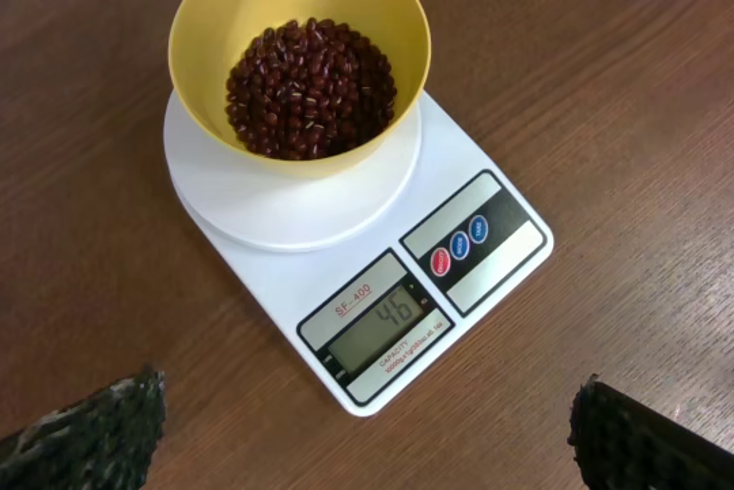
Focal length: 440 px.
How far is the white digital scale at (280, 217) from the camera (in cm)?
25.1
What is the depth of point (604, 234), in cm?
27.0
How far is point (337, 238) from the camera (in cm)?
23.4
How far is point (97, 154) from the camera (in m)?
0.278
